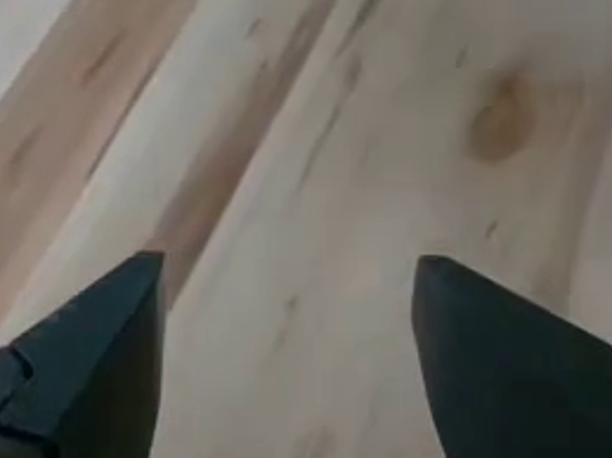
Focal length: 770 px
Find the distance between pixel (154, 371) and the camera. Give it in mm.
approx. 96 mm
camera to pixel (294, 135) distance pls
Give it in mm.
approx. 239 mm
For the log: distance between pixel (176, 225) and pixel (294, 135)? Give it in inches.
approx. 1.8 in
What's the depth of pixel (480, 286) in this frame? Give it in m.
approx. 0.096 m
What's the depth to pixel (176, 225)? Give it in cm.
approx. 22.9 cm
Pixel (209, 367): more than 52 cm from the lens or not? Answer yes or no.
no
